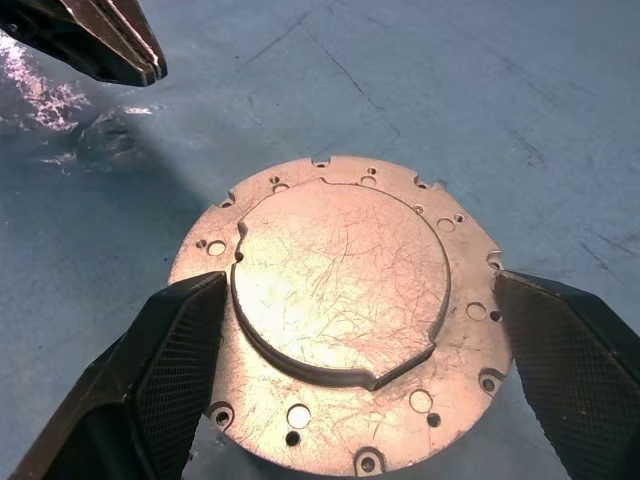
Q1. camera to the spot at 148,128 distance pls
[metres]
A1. 0.190 m

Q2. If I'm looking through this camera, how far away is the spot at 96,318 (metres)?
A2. 0.139 m

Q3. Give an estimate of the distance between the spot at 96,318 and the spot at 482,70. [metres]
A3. 0.232 m

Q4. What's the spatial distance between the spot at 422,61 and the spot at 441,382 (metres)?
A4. 0.200 m

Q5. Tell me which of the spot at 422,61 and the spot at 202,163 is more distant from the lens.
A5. the spot at 422,61

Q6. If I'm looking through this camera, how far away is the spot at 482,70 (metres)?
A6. 0.227 m

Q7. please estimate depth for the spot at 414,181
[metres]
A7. 0.121 m

